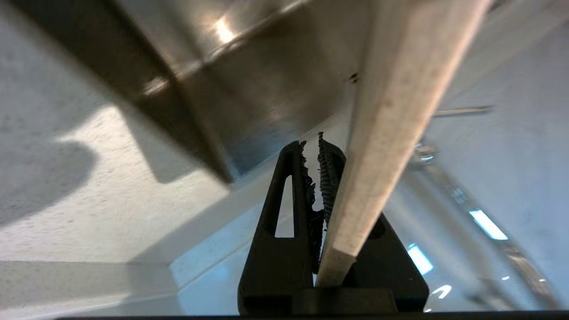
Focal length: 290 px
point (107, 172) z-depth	21.4 centimeters
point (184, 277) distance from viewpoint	45.3 centimeters
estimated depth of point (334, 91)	42.6 centimeters
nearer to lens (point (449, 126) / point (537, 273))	Point (537, 273)
